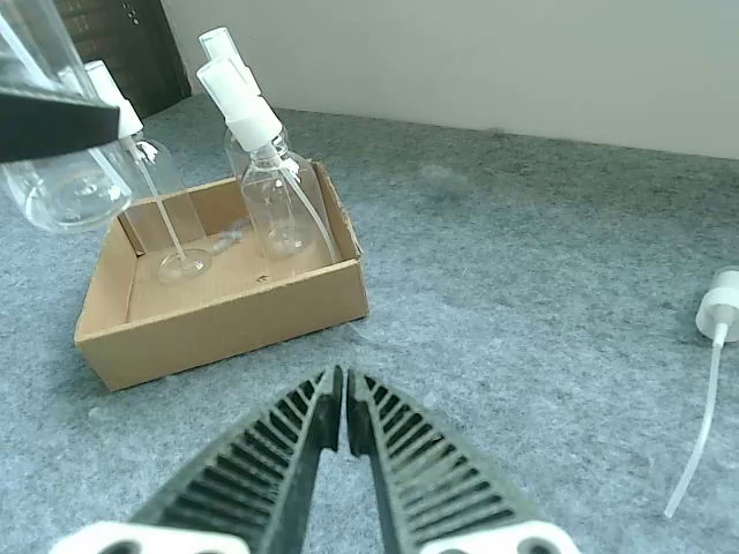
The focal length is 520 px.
**Question:** how far the surface at (714,308) from the surface at (534,379)
No need to be exact. Spell it out.
**Answer:** nine centimetres

**Question:** Estimate, in the real 3D scene, the distance from the surface at (402,329) to the surface at (523,306). No need to be exact. Spell it out.
**Answer:** seven centimetres

**Question:** Tell me the distance from the viewpoint to the surface at (714,308). No need to be exact. Spell it out.
**Answer:** twenty-five centimetres

**Question:** The surface at (469,513) — depth? No need to be exact. Spell it out.
**Answer:** eight centimetres

**Question:** The surface at (534,379) is less than 60 centimetres from camera, true?
**Answer:** yes

